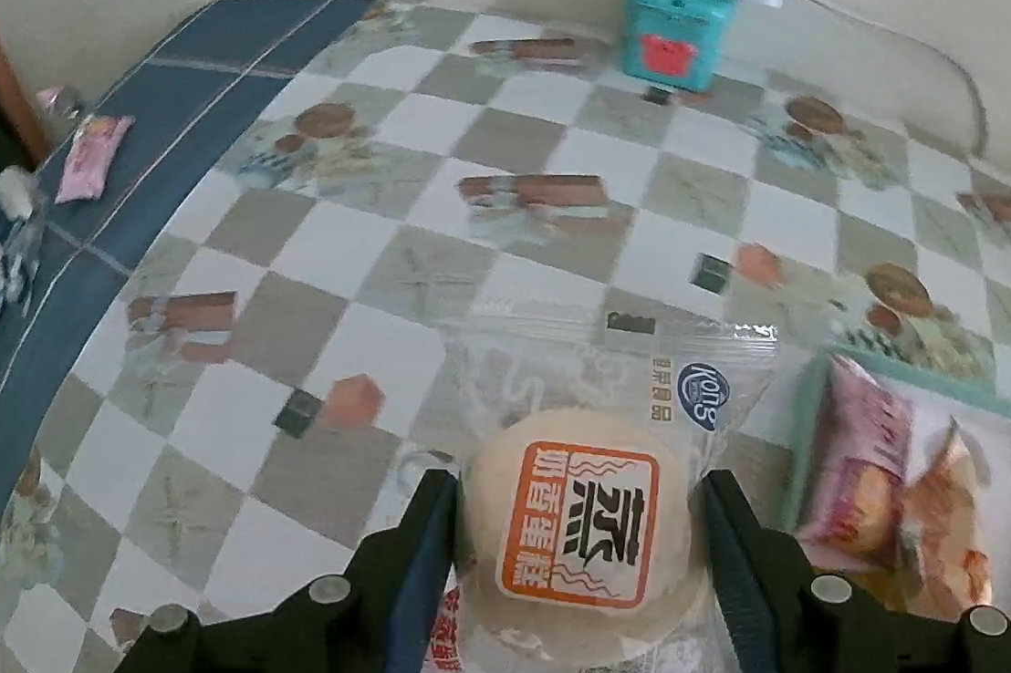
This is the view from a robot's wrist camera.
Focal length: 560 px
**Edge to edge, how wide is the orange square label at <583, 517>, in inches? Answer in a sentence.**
A grasp on the orange square label at <583, 517> requires a jaw opening of about 1.0 in.

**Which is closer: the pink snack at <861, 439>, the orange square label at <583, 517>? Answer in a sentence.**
From the camera's viewpoint, the closer of the pink snack at <861, 439> and the orange square label at <583, 517> is the orange square label.

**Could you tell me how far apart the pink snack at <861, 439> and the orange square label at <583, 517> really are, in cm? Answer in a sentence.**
Measured in 3D, the distance from the pink snack at <861, 439> to the orange square label at <583, 517> is 19.0 cm.

